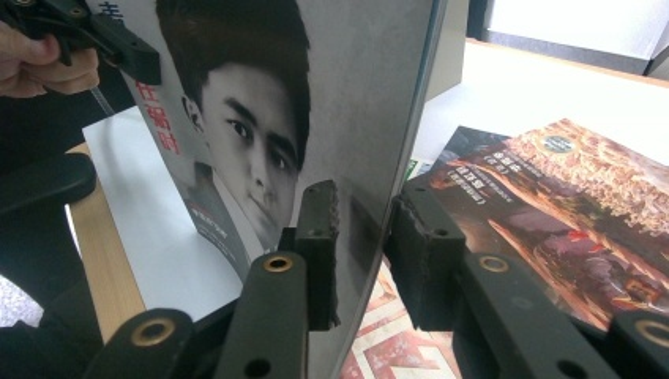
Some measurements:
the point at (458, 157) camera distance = 29 centimetres.
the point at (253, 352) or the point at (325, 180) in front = The point at (253, 352).
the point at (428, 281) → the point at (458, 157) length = 23 centimetres.
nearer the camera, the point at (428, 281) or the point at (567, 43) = The point at (428, 281).
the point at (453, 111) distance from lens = 38 centimetres.
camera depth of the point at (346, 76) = 9 centimetres.
